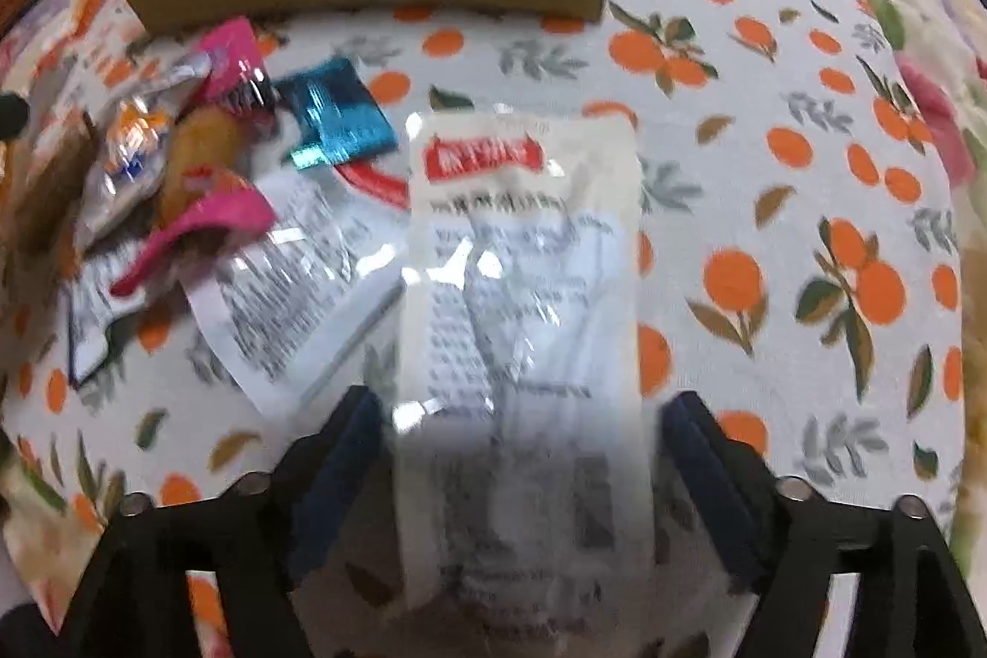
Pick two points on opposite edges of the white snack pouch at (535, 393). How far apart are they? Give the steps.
True size ≈ 6.6 cm
Edges: (398, 393), (638, 393)
Size in the image = 638 - 398 = 240 px
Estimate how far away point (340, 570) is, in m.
0.102
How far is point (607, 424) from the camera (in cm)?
11.7
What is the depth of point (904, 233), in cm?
13.7
